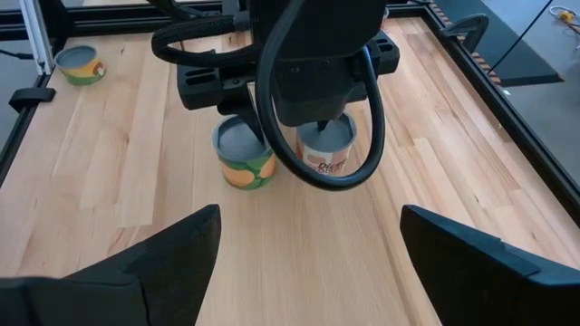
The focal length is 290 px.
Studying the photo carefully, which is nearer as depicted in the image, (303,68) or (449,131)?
(303,68)

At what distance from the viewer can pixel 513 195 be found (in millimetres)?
398

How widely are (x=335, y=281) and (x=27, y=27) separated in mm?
624

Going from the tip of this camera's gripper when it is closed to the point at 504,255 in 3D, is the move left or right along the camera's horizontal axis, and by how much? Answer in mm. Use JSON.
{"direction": "right", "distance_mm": 39}

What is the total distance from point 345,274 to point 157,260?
29.7cm

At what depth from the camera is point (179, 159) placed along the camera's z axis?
0.409 m

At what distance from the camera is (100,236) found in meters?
0.345

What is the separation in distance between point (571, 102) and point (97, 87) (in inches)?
96.01

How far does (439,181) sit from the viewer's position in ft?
1.330

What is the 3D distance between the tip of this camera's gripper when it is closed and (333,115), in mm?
118

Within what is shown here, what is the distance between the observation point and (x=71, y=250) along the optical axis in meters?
0.335

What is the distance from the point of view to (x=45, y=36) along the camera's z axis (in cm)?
50.3

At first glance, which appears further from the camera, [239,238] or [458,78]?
[458,78]

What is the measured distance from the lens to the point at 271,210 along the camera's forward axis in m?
0.370

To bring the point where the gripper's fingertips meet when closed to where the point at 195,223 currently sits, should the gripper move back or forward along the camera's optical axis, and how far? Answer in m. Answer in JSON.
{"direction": "back", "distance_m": 0.022}

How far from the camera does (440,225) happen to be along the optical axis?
0.281 ft

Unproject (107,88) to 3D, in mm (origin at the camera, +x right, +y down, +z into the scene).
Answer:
(-301, -129, 485)

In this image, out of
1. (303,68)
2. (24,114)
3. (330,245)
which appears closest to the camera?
(303,68)

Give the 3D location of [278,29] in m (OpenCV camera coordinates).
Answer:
(-0.004, -0.060, 0.130)

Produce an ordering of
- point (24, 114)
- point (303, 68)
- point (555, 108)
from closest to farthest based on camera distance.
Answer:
point (303, 68)
point (24, 114)
point (555, 108)

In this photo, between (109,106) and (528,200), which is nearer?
(528,200)

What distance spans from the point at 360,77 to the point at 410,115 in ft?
1.045

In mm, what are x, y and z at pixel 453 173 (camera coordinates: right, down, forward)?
(233, 10, 413)

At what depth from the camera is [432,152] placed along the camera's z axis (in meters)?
0.432

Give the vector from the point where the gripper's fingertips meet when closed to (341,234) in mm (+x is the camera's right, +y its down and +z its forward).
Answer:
(53, 65, 246)

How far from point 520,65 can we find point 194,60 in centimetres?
247.1

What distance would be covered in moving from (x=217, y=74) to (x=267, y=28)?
0.374 feet
